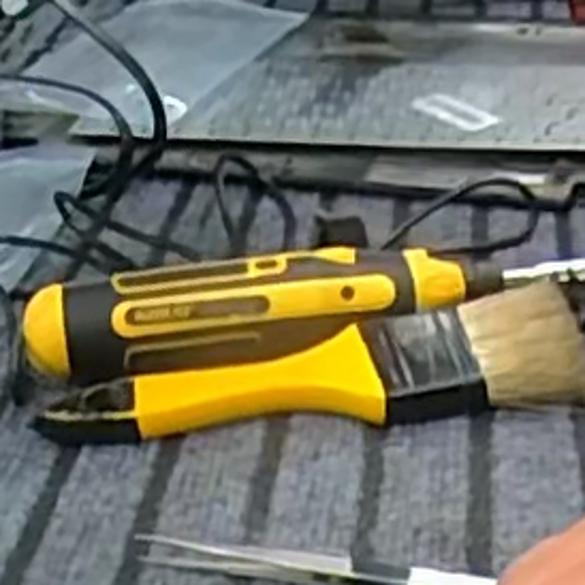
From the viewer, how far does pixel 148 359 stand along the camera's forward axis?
0.458m

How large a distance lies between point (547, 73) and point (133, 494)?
37.0 centimetres

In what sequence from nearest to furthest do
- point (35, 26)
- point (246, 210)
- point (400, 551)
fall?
point (400, 551), point (246, 210), point (35, 26)

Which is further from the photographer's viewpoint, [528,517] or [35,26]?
[35,26]

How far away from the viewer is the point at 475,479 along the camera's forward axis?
0.414 meters

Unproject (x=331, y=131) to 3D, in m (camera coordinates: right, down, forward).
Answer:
(0.020, -0.081, 0.630)

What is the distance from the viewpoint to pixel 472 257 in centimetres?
53.0

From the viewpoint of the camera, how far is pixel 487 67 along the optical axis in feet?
2.265

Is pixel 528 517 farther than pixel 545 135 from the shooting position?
No

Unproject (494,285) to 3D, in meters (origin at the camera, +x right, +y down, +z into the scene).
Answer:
(0.077, -0.003, 0.480)

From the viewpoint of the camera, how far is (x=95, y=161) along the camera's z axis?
0.628 metres

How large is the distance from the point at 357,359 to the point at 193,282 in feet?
0.221

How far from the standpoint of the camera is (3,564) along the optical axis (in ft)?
1.294

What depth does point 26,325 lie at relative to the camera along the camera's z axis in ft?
1.502

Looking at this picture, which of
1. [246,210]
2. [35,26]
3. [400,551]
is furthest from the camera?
[35,26]

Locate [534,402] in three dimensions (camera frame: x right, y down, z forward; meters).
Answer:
(0.083, 0.037, 0.435)

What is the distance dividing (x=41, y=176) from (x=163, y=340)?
191mm

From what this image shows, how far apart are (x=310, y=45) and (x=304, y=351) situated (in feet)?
1.132

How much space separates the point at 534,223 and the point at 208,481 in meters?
0.208

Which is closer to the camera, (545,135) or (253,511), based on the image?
(253,511)

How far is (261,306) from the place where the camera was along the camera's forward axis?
459mm

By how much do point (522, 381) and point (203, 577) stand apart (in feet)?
0.424

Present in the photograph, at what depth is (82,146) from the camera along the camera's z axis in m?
0.644
